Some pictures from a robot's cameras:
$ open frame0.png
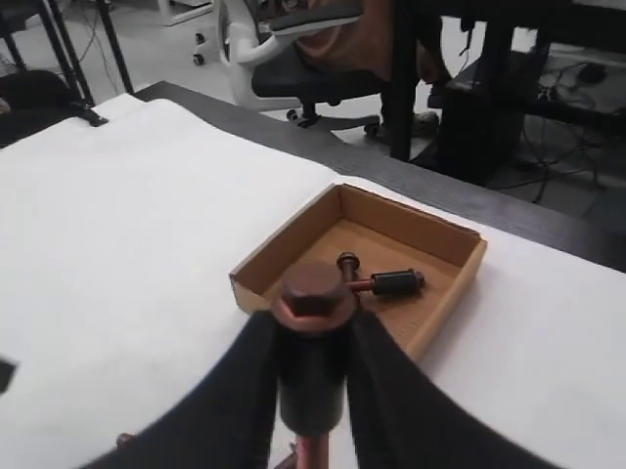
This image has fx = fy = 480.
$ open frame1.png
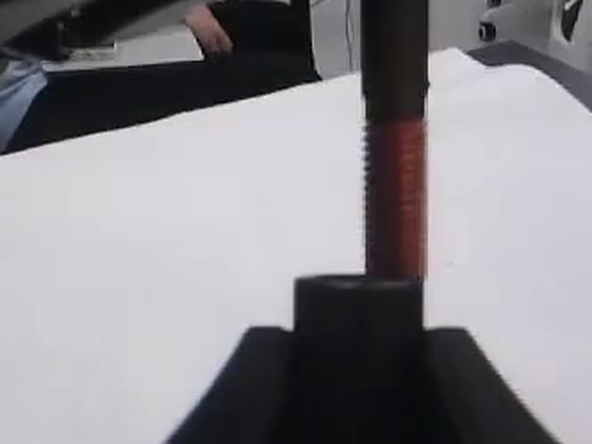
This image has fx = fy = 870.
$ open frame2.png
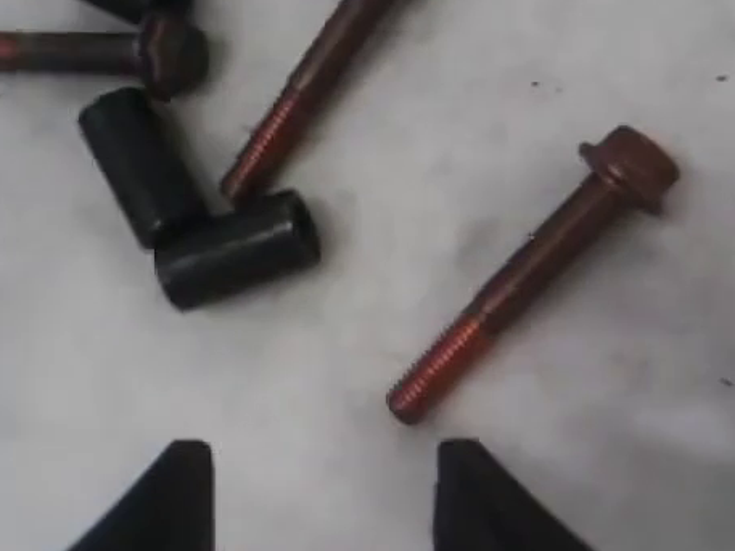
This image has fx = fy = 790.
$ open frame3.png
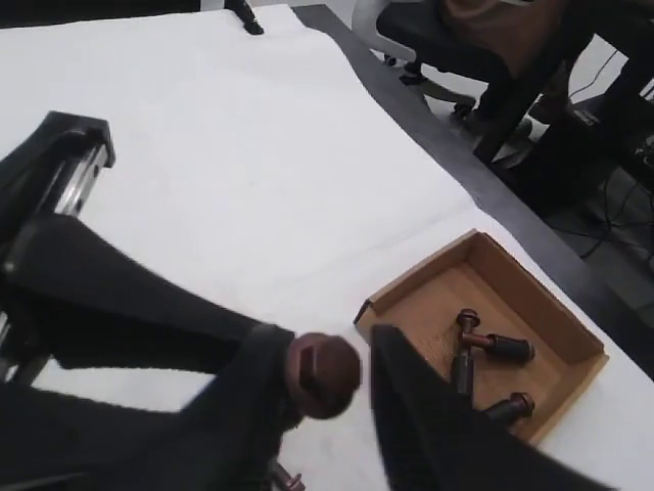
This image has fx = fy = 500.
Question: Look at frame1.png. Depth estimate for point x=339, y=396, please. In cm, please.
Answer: It's roughly 11.0 centimeters from the lens.

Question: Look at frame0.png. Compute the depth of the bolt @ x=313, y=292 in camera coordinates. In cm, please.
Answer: The bolt @ x=313, y=292 sits about 10.3 centimeters away.

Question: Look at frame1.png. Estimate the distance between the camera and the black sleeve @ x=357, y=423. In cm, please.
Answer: The camera is 10.9 centimeters from the black sleeve @ x=357, y=423.

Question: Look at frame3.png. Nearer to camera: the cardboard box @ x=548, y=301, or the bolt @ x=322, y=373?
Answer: Pretty sure it's the bolt.

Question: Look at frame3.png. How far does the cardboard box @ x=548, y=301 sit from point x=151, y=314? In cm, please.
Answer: They're about 41.1 centimeters apart.

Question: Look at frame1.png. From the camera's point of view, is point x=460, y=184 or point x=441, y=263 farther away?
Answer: Point x=460, y=184 is the more distant one.

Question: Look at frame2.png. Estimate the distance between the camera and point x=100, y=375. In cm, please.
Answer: Close to 19.1 centimeters.

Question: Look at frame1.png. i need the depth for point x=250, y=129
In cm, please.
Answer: Point x=250, y=129 sits about 69.8 centimeters away.

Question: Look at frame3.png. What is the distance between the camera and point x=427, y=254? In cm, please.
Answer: Maybe 49.8 centimeters.

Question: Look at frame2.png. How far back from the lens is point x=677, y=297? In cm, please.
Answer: It's roughly 16.5 centimeters from the lens.

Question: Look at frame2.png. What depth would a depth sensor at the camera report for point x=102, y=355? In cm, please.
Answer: It's 19.1 centimeters away.

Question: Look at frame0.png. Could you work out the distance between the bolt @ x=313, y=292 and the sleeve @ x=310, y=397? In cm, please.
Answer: It's about 2.7 centimeters.

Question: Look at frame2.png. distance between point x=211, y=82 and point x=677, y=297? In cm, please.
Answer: Just about 11.5 centimeters.

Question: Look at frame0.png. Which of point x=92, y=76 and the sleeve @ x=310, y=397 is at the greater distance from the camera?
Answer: Point x=92, y=76, I'd say.

